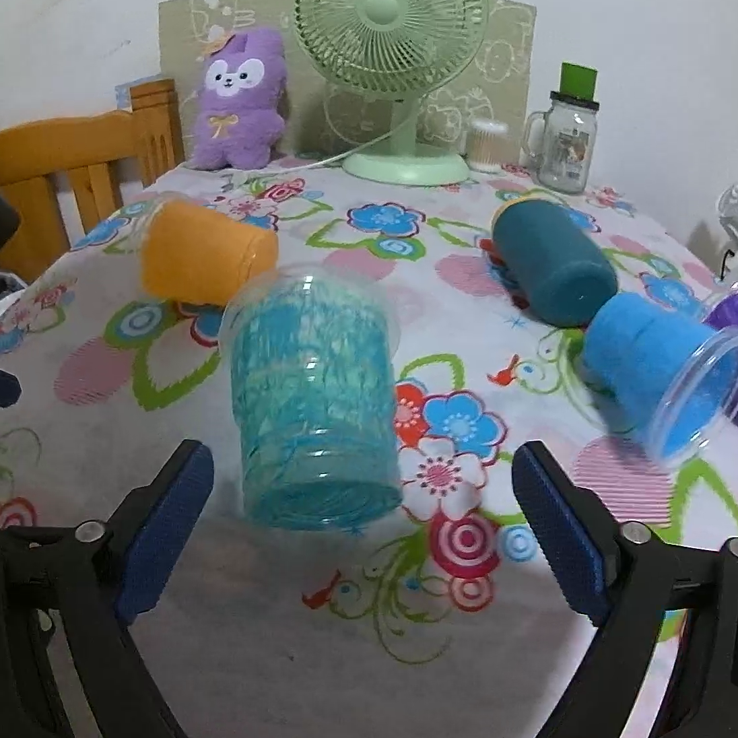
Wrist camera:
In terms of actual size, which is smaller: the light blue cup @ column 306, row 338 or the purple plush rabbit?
light blue cup
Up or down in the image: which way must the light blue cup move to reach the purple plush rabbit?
up
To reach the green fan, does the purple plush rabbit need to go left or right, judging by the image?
right
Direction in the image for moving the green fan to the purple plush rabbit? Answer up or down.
down
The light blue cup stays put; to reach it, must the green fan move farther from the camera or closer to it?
closer
